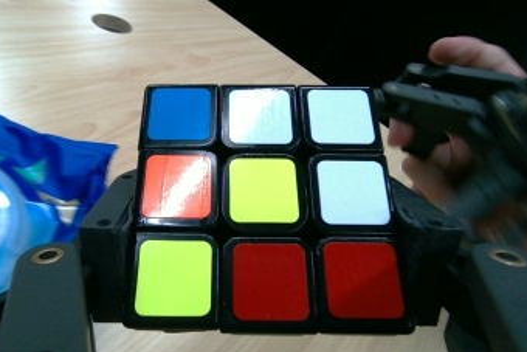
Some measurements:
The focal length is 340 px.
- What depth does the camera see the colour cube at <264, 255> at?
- 3.0in
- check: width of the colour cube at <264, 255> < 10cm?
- yes
